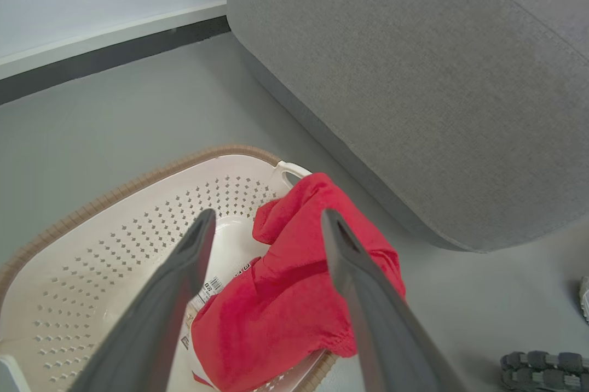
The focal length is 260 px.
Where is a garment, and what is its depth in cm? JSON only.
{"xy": [274, 319], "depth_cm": 26.3}
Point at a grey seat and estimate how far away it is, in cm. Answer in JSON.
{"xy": [452, 93], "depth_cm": 24.5}
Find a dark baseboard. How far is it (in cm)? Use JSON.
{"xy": [4, 91], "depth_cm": 39.0}
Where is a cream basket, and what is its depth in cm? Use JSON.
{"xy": [67, 285], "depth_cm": 24.9}
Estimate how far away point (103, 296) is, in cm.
31.0
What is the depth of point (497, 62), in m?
0.216
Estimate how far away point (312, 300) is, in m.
0.243
